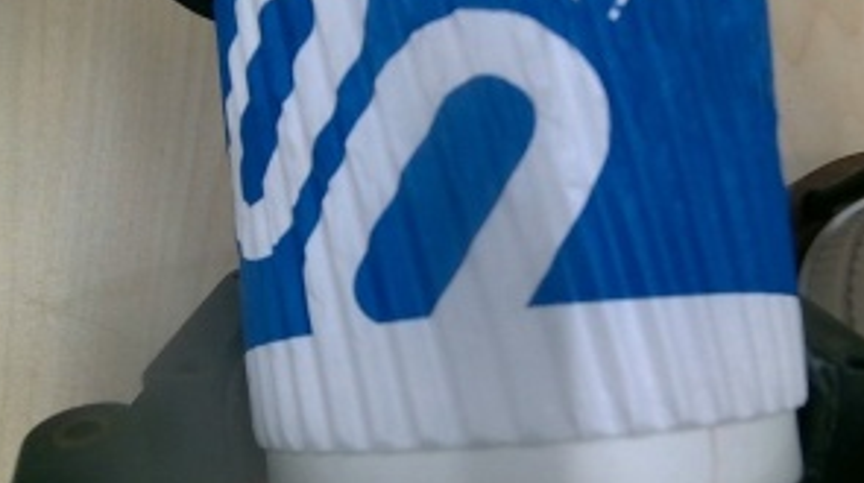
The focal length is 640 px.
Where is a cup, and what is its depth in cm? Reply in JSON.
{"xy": [502, 218], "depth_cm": 5.5}
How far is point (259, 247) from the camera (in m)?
0.06
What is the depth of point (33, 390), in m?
0.16
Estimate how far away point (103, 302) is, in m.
0.16
